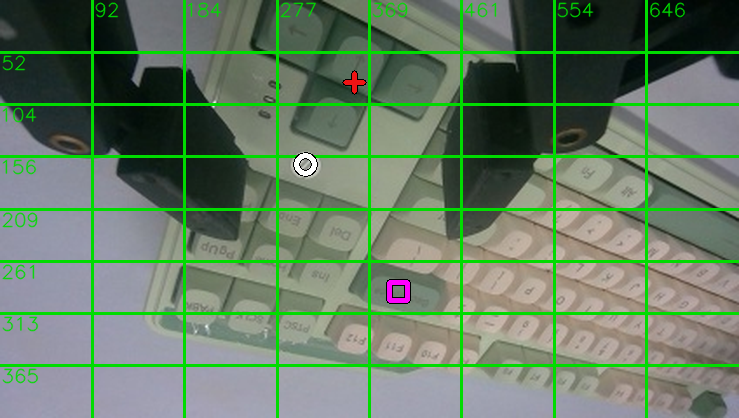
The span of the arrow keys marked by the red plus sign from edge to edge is 1.7 centimetres.
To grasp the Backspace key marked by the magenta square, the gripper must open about 1.7 centimetres.
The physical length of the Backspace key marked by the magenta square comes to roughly 3.7 centimetres.
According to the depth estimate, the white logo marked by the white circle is 12.7 centimetres from the camera.
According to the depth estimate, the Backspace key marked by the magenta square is 15.3 centimetres from the camera.
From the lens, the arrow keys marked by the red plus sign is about 11.1 centimetres away.
